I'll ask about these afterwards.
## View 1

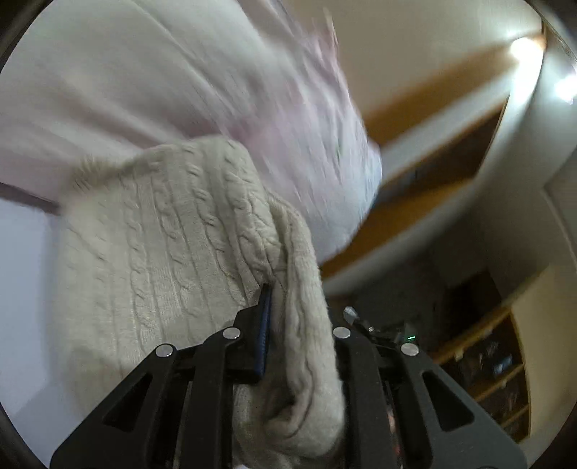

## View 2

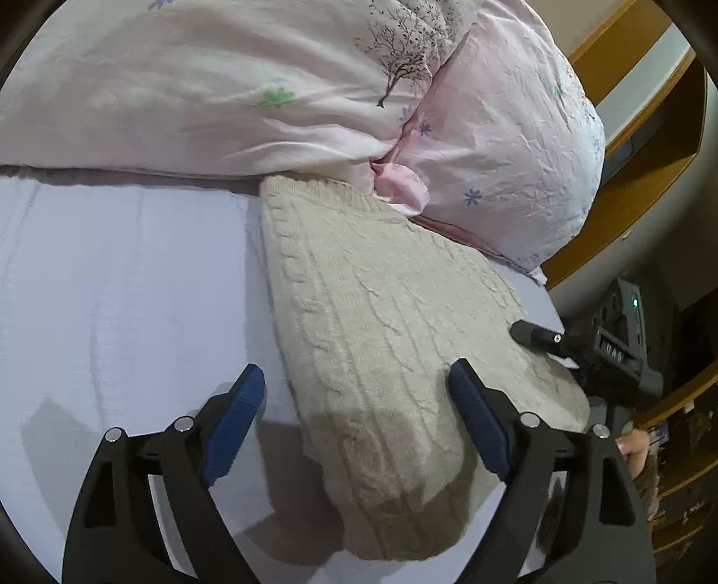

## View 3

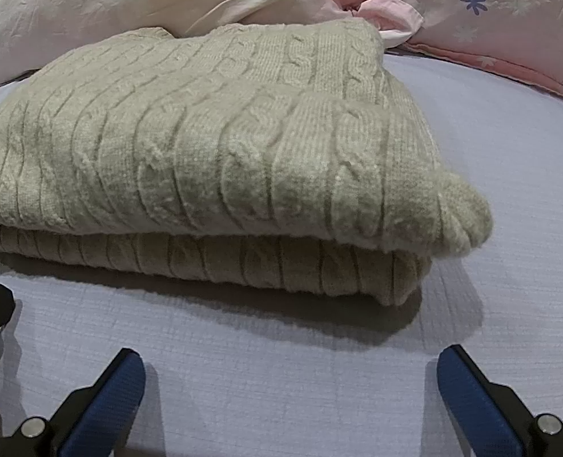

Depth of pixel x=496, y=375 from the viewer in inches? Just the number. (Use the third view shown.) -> 4.1
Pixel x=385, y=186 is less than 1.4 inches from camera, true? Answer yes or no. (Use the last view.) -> no
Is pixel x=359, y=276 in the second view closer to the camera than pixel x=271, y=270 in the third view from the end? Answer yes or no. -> no
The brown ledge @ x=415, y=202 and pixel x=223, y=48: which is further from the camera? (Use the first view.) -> brown ledge @ x=415, y=202
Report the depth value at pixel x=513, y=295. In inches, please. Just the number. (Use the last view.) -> 4.9
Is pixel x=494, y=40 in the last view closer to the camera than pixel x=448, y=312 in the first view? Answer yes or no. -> yes
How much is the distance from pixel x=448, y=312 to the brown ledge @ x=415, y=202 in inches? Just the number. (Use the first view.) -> 99.2
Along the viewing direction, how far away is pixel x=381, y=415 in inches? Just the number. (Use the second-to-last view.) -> 3.9
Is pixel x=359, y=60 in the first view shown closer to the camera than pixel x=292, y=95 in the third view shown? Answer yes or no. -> no
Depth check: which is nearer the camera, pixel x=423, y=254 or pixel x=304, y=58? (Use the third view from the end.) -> pixel x=304, y=58
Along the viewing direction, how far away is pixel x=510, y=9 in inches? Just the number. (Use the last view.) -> 9.0
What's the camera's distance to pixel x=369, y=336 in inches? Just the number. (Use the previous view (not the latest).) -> 4.9
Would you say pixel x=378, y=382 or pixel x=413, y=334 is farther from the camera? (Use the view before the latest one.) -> pixel x=413, y=334
